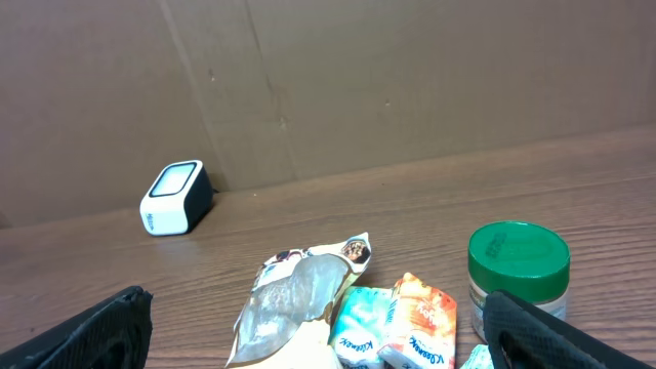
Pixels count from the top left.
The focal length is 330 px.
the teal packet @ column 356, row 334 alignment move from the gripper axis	right 1.0 in, down 6.3 in
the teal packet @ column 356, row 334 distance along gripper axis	5.0 in
